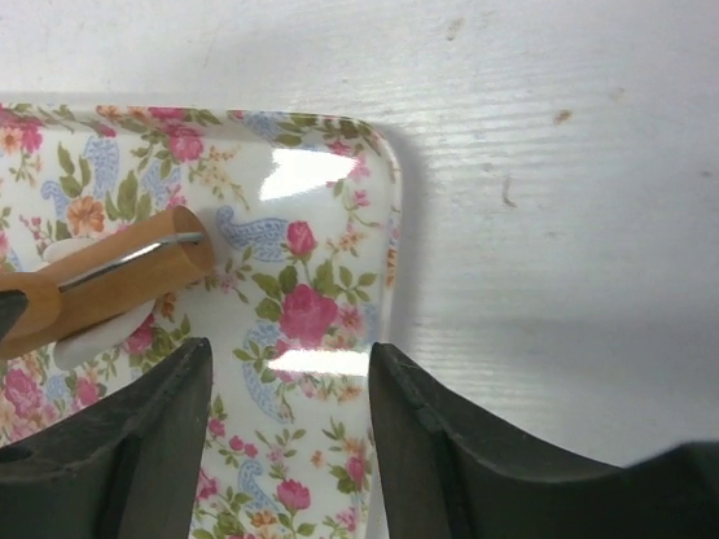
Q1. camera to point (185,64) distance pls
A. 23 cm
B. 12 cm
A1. A.

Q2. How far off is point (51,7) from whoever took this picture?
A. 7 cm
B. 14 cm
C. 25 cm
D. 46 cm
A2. C.

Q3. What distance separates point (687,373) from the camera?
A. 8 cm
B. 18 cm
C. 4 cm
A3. B.

